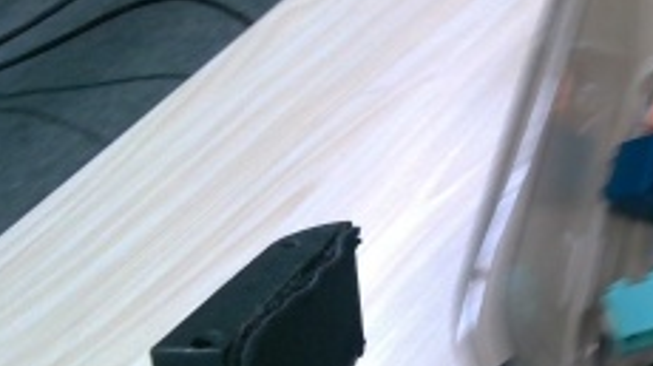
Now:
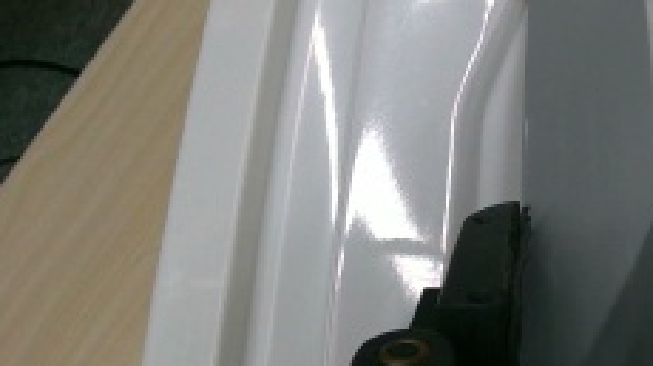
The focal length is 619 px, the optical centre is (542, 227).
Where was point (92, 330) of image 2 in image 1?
[307, 140]
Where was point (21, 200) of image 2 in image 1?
[271, 34]
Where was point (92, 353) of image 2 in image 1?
[303, 157]
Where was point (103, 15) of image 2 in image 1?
out of view
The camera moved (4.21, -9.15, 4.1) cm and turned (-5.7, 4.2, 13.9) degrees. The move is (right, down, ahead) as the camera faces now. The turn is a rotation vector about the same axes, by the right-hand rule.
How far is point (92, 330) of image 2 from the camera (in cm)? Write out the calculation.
Match in image 1: (307, 140)
Lens distortion: small
Corrected for the turn = (307, 140) rotated by (5.7, -4.2, -13.9) degrees = (227, 141)
Disparity in y = 141 - 330 = -189 px
Pixels from centre = 141 - 227 = -86 px
Depth = (focal length * move down - pixels from centre * move ahead) / disparity = (619 * (-9.15) - (-86) * 4.1) / (-189) = (-5663.85 - (-352.6)) / (-189) = -5311.25 / (-189) = 28.1 cm
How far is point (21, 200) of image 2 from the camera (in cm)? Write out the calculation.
Match in image 1: (271, 34)
Lens distortion: too large to triangulate
Estimated depth ~ 30.3 cm
